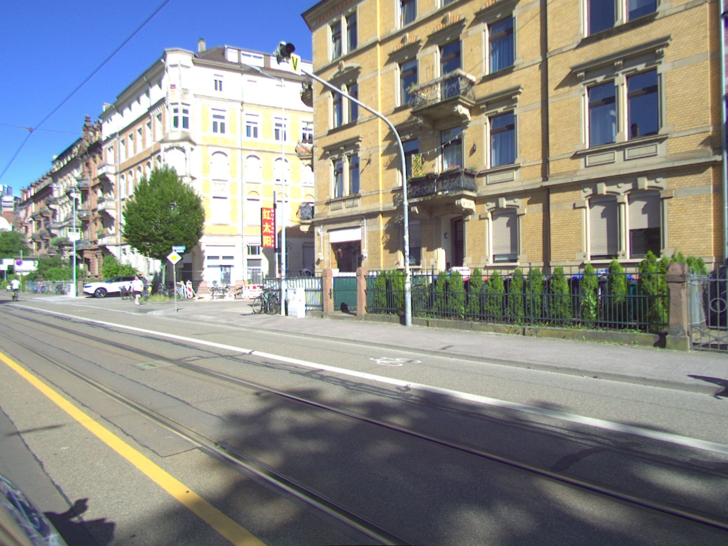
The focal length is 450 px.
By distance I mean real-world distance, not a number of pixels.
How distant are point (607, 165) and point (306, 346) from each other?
1113 cm

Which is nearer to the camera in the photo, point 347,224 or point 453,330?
point 453,330

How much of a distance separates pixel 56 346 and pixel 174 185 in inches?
961

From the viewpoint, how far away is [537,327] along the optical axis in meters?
10.2

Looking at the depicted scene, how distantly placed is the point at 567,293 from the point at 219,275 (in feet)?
106

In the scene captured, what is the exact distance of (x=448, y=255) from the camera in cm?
2014

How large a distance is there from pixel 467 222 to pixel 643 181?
6349 millimetres

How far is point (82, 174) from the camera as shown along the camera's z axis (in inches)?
2335

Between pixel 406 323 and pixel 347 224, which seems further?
pixel 347 224

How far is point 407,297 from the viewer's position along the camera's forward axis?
13.3 m

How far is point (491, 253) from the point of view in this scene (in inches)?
697

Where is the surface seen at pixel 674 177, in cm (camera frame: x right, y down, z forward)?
(912, -272, 1312)

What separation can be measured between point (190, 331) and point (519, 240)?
11.8 metres

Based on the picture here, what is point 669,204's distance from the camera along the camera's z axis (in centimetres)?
1321

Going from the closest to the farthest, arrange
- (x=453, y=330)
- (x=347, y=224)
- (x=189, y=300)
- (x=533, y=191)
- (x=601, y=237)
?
1. (x=453, y=330)
2. (x=601, y=237)
3. (x=533, y=191)
4. (x=347, y=224)
5. (x=189, y=300)

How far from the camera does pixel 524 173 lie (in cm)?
1659

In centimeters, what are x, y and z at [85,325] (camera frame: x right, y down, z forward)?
(-999, 182, 1651)

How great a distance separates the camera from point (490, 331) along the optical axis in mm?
10837

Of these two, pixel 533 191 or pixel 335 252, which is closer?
pixel 533 191

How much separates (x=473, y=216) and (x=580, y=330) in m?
9.27

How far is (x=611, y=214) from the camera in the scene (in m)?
14.5

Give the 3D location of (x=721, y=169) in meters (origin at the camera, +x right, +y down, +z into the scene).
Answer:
(10.02, -2.82, 12.46)

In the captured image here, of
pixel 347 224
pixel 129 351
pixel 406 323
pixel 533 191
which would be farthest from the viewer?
pixel 347 224
